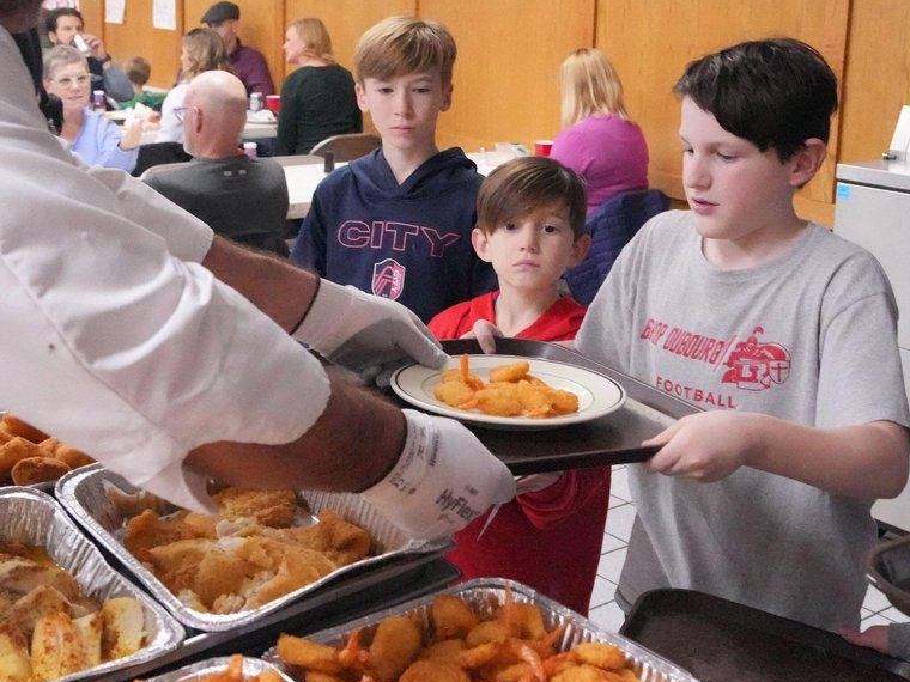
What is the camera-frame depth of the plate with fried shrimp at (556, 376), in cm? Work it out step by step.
Edges: (388, 380), (625, 402)
Physical size across the view ≈ 29.6 cm
Apparent size = √((625 − 388)² + (402 − 380)²) = 238 px
Focal length ≈ 1230 px
Depth = focal length × physical size ÷ apparent size = 1230 × 29.6 ÷ 238 = 153.0 cm
